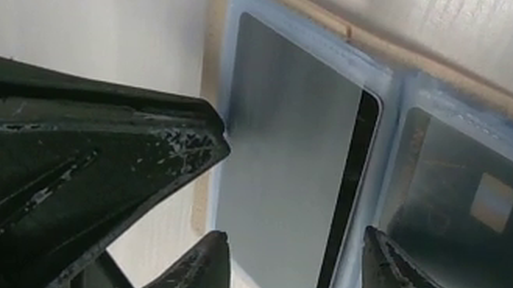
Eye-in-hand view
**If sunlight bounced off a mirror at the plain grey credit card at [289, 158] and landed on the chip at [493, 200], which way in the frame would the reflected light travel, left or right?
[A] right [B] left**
A

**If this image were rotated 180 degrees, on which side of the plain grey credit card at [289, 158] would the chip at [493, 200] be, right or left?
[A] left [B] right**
A

